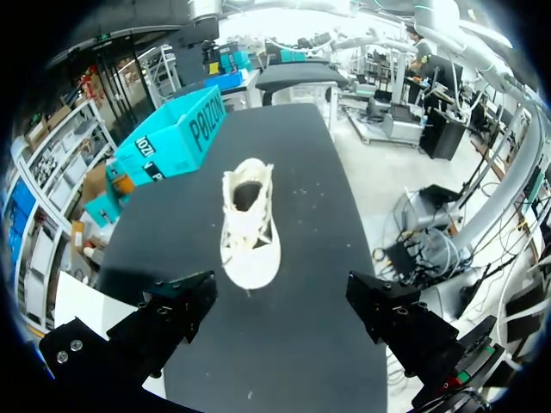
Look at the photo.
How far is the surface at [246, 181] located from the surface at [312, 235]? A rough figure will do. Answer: 150 mm
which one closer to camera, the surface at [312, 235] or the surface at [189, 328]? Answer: the surface at [189, 328]
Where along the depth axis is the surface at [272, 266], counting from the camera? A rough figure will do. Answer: 263 mm
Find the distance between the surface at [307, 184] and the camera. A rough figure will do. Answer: 394 mm
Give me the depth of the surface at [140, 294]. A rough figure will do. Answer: 268 mm
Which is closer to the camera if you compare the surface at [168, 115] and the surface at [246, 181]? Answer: the surface at [246, 181]
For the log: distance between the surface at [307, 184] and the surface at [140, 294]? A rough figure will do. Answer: 442 mm
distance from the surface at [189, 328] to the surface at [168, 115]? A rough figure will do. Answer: 900 mm
